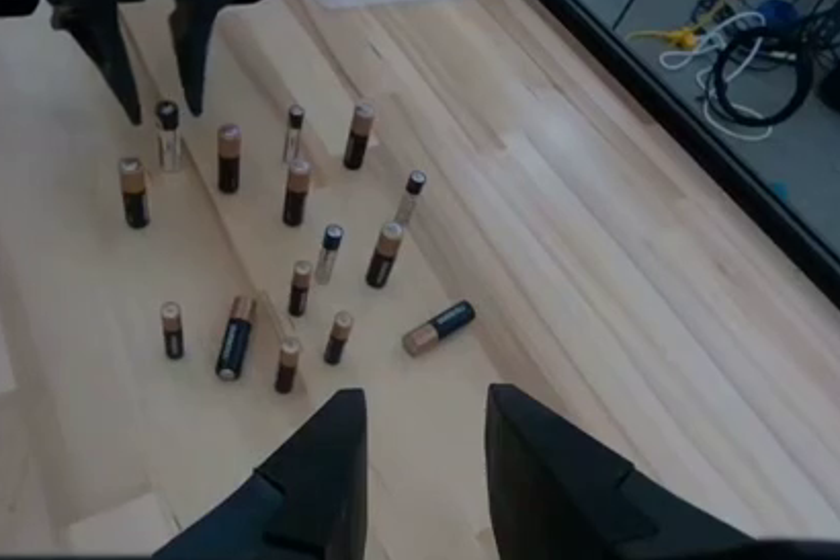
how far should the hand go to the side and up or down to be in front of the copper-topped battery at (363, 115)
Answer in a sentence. It needs 0.2 in to the left and 0.6 in up.
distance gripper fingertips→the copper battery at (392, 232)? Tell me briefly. Something like 10.9 in.
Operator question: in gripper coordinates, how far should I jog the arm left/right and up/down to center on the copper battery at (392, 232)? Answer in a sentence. To center the copper battery at (392, 232) on the tool axis, the gripper moves 0.4 in to the right and 1.7 in down.
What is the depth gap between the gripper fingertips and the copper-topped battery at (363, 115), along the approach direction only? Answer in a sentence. The copper-topped battery at (363, 115) is 13.8 in ahead.
